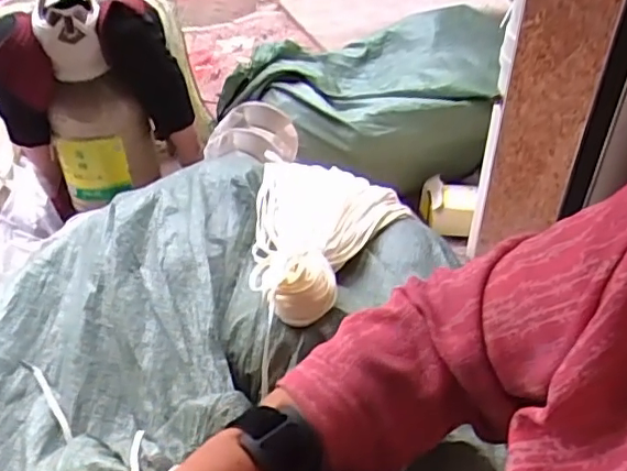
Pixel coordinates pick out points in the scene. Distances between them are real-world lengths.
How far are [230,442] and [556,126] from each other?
62.6 cm

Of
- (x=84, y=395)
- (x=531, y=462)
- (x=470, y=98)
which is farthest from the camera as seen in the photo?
(x=470, y=98)

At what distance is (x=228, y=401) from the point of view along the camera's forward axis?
0.696 metres

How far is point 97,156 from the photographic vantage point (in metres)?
1.339

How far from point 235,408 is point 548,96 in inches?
20.87

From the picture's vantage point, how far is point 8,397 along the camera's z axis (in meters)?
0.927

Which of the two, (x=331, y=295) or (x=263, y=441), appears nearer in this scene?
(x=263, y=441)

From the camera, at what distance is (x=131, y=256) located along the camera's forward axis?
897 millimetres

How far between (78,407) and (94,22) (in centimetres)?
69.5

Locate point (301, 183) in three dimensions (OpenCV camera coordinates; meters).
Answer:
(-0.018, -0.081, 0.983)

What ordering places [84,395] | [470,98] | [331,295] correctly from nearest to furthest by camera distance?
[331,295], [84,395], [470,98]

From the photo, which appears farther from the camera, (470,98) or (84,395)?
(470,98)

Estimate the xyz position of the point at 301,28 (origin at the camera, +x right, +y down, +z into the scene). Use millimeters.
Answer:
(-50, -893, 2715)

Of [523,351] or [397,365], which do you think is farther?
[397,365]

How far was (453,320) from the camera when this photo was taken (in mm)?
364

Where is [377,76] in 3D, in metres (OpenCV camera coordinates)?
(0.171, -0.422, 1.676)

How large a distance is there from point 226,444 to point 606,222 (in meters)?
0.214

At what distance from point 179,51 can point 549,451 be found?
5.473 feet

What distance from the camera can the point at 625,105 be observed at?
0.583 m

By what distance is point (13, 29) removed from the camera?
3.725ft

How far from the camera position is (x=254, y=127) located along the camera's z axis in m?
1.155

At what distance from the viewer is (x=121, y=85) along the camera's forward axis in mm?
1295

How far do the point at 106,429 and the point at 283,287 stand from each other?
1.197 ft
